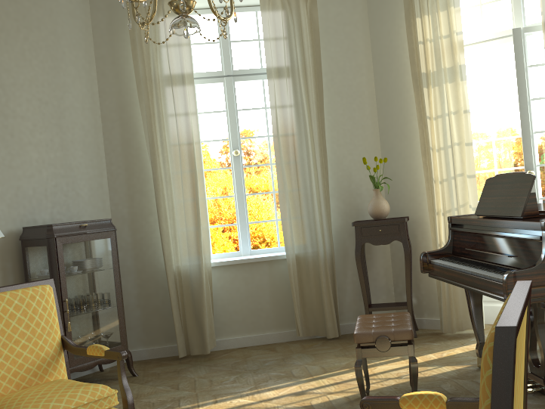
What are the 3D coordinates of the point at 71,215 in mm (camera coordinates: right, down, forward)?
(-1810, 103, 6136)

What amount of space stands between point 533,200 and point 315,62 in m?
3.11

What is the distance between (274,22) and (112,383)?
142 inches

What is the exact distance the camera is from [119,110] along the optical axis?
647 centimetres

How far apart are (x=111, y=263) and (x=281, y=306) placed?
1.75m

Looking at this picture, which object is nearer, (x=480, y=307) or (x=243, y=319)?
(x=480, y=307)

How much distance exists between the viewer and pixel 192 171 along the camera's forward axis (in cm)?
628

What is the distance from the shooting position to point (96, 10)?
6453 mm

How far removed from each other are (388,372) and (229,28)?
149 inches

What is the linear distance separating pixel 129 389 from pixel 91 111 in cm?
352

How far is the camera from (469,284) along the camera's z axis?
13.6 ft

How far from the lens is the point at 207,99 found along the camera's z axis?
6863 millimetres

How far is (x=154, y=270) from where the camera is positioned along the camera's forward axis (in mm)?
6501

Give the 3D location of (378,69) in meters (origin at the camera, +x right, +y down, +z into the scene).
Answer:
(1.06, -1.34, 6.65)

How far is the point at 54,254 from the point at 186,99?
1888mm

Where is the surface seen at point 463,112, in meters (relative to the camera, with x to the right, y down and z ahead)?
(1.73, -0.84, 6.00)

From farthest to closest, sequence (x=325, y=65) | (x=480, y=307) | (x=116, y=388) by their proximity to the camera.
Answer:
(x=325, y=65)
(x=116, y=388)
(x=480, y=307)

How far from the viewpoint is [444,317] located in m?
6.14

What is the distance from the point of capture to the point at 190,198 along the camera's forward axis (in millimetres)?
6309

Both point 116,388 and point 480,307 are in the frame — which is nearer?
point 480,307

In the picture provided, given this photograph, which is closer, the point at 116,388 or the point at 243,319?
the point at 116,388

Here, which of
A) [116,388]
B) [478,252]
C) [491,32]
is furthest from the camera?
[491,32]

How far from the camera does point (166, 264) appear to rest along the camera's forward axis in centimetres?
628
